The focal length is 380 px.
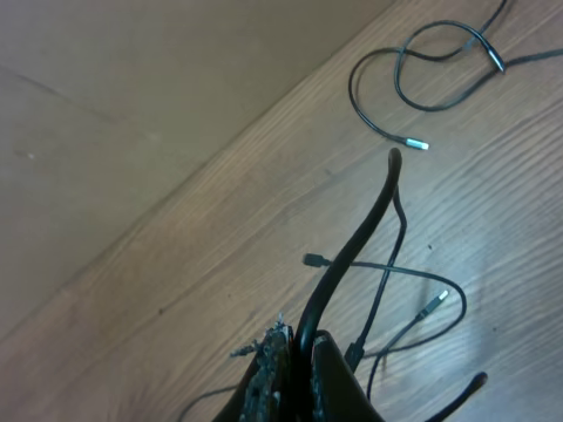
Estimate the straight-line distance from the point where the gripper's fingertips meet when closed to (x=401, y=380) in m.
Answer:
0.414

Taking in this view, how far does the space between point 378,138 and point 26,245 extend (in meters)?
0.566

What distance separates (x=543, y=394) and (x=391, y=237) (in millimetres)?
232

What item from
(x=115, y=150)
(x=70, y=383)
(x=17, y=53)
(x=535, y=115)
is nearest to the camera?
(x=17, y=53)

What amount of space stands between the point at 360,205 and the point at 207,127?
26.1 centimetres

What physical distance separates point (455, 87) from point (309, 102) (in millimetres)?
209

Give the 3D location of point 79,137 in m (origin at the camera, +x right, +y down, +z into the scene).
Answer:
(-0.257, -0.094, 0.502)

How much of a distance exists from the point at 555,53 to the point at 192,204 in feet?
1.811

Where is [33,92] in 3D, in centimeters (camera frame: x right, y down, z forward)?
(-26.8, -12.9, 42.8)

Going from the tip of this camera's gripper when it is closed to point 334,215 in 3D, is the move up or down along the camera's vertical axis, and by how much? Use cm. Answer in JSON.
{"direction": "up", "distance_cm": 2.9}

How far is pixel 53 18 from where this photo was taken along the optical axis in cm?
37.7

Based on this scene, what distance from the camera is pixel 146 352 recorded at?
63.9 centimetres

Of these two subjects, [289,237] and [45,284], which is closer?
[289,237]

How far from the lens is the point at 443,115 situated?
0.476 m

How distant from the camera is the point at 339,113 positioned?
1.798ft

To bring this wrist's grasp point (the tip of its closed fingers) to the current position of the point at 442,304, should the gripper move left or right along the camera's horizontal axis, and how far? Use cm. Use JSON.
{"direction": "right", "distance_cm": 18.5}

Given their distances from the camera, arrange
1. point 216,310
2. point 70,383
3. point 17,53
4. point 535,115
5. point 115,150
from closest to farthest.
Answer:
point 17,53 → point 535,115 → point 115,150 → point 216,310 → point 70,383

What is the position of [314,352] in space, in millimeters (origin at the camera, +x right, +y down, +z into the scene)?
(7, 29, 78)

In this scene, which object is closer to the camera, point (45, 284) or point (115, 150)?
point (115, 150)

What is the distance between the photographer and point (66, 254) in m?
0.690

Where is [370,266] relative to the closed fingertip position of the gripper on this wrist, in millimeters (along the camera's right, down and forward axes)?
(109, 38, 392)

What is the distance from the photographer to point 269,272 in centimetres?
55.6

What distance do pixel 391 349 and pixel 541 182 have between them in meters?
0.264

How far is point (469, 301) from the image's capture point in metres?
0.426

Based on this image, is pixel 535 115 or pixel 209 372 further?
pixel 209 372

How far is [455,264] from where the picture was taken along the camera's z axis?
0.439 m

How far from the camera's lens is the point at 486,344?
41.0 centimetres
